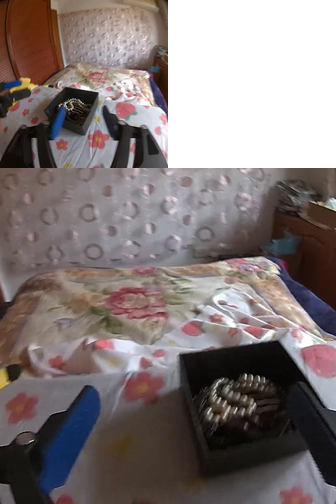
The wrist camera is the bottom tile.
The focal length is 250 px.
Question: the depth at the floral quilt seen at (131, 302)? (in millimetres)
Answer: 1024 mm

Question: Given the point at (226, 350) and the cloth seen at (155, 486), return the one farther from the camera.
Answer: The point at (226, 350)

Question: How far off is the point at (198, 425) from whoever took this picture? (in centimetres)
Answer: 20.2 cm

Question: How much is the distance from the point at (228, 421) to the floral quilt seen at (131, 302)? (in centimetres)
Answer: 85.3 cm

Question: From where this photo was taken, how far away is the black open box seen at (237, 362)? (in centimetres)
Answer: 28.5 cm

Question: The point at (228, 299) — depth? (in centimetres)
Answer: 101.8 cm

